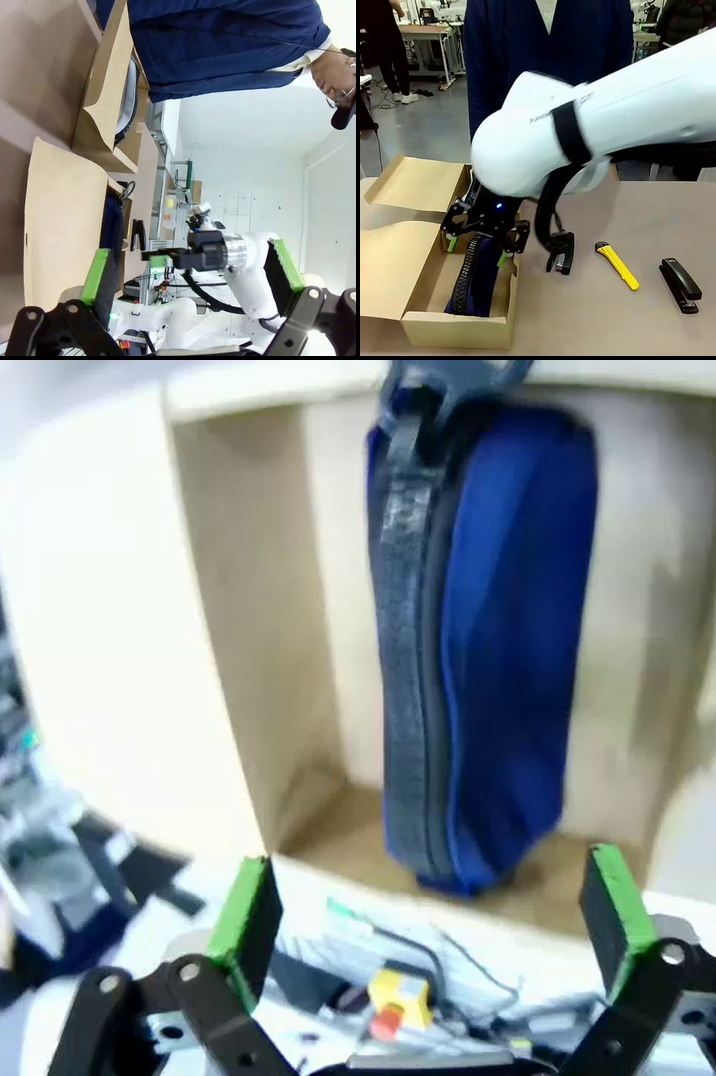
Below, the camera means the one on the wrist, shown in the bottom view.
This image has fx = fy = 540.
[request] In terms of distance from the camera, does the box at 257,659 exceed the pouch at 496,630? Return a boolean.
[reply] true
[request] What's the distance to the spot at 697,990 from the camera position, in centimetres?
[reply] The depth is 7.7 cm.
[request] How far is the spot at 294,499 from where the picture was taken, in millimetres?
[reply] Somewhere near 235 mm.
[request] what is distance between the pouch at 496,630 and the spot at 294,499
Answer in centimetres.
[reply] Straight line: 12.3 cm.
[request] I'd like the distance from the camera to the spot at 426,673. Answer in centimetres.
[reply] That's 16.3 cm.
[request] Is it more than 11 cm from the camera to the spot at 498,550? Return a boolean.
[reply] true
